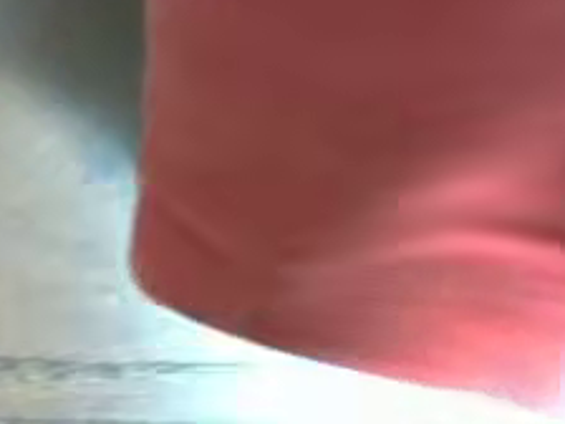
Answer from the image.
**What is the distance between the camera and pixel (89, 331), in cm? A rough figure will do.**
12

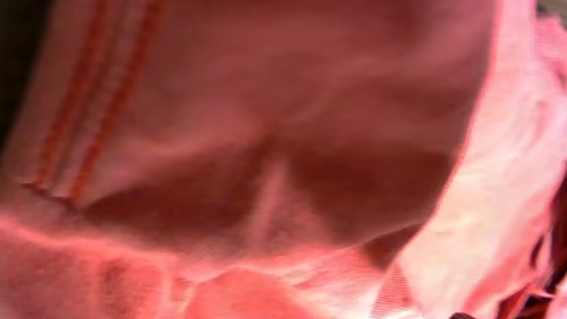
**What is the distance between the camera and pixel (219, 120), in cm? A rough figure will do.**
8

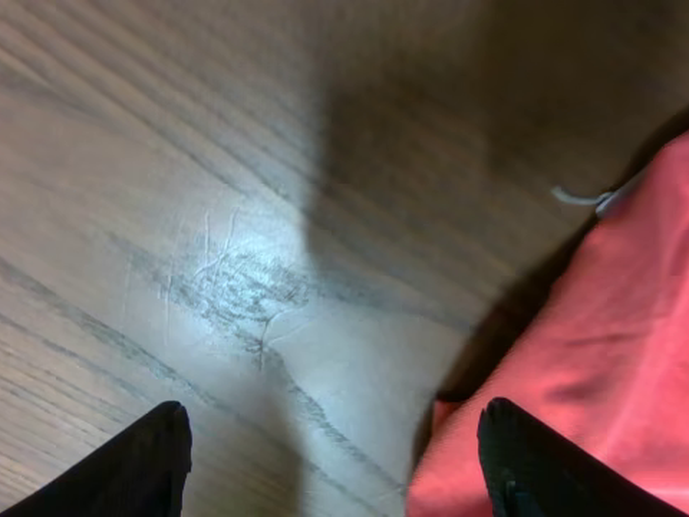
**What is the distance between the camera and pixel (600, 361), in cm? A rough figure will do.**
16

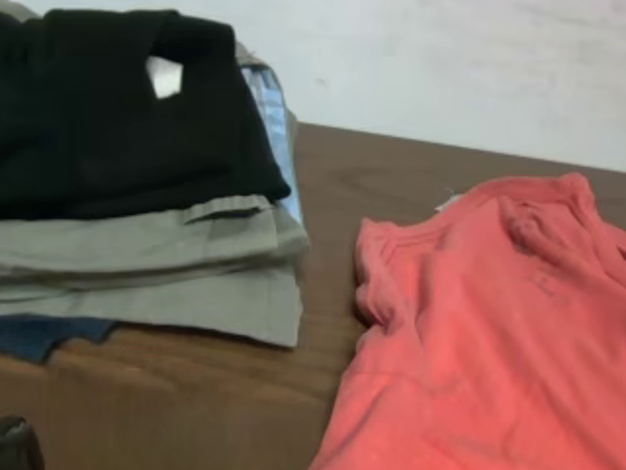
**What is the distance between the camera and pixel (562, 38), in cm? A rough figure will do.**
57

